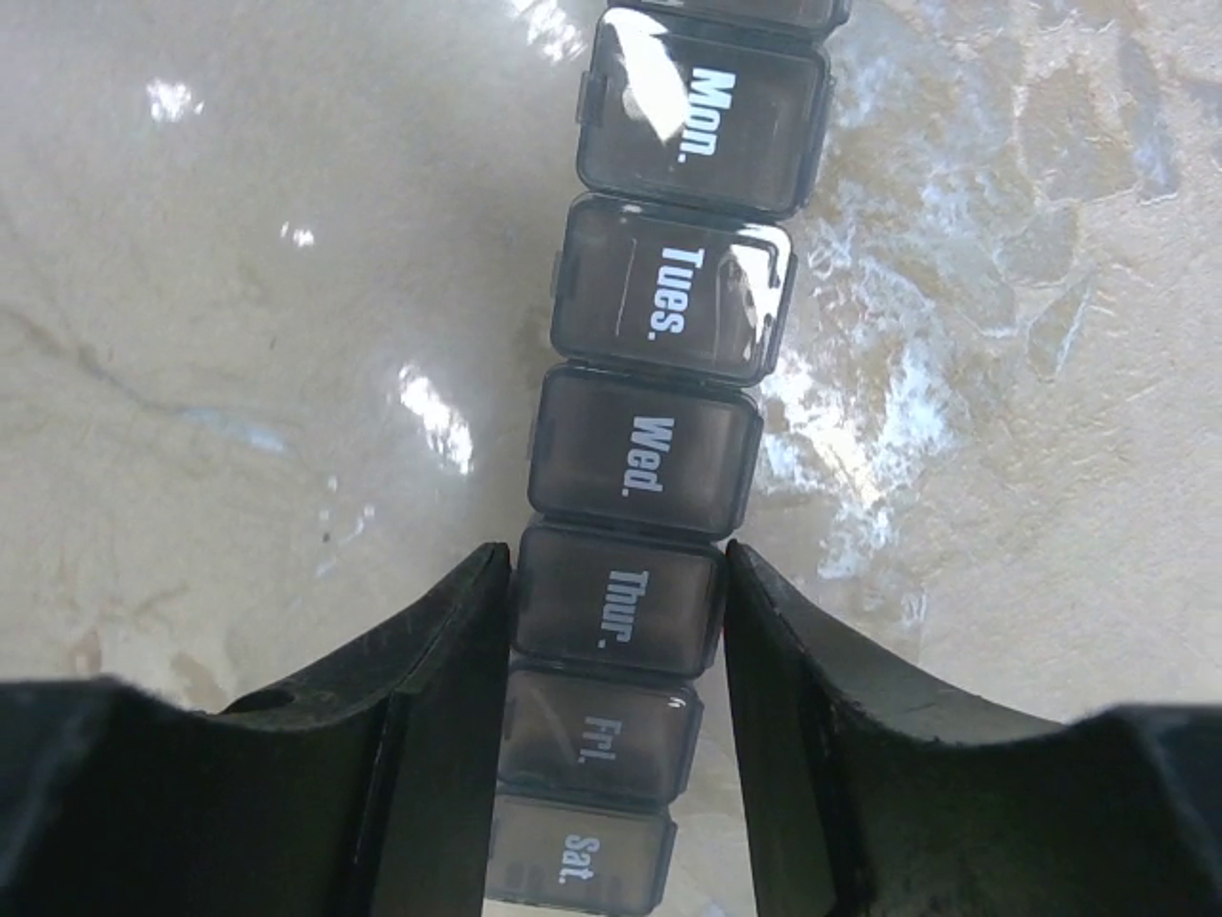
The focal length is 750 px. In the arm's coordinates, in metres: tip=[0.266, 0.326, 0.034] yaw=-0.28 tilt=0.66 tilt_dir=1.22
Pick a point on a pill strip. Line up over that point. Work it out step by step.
Pill strip: at (650, 459)
Going straight down, the gripper lands at: (619, 560)
Gap right in the picture ≈ 0.005 m
Gap up in the picture ≈ 0.022 m
Picture right, in the arm's axes = (cos(yaw), sin(yaw)) = (cos(-0.28), sin(-0.28)) = (0.961, -0.276)
Picture up, in the arm's axes = (-sin(yaw), cos(yaw)) = (0.276, 0.961)
Move = gap right × picture right + gap up × picture up = 0.005 × (0.961, -0.276) + 0.022 × (0.276, 0.961) = (0.011, 0.020) m
Target = tip + move = (0.266, 0.326) + (0.011, 0.020) = (0.277, 0.346) m
Distance to move = √(0.011² + 0.020²) = 0.023 m
Already lined up (within 0.02 m)? 0.023 ≥ 0.02, so no
